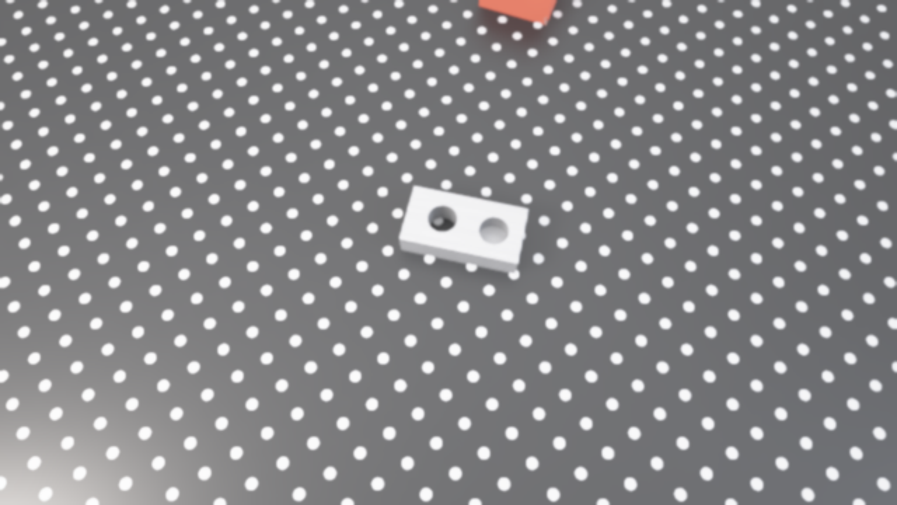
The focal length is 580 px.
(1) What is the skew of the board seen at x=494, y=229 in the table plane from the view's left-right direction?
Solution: around 13 deg
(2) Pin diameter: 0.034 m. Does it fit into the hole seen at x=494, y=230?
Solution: no
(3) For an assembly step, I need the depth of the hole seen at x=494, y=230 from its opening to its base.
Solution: around 0.012 m
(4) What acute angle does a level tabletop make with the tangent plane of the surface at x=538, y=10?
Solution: around 90 deg
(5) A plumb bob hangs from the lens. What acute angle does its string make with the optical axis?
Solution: around 23 deg
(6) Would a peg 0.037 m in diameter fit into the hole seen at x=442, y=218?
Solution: no
